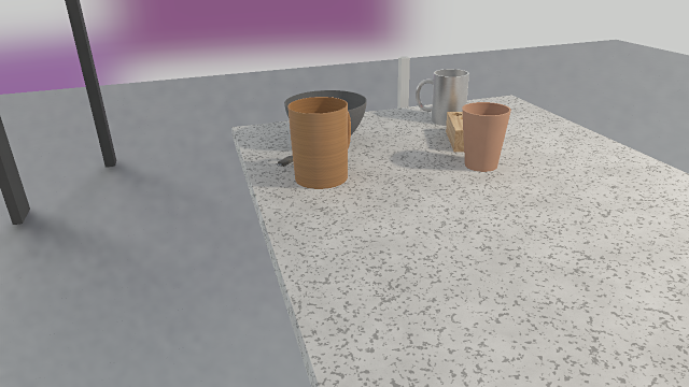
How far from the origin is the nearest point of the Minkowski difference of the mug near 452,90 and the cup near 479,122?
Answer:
17.8 centimeters.
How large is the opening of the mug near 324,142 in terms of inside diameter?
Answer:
9.2 centimeters.
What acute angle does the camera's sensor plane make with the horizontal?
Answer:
64 deg.
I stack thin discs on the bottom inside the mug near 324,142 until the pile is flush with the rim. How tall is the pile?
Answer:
12.5 centimeters.
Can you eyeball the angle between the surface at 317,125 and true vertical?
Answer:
1 deg.
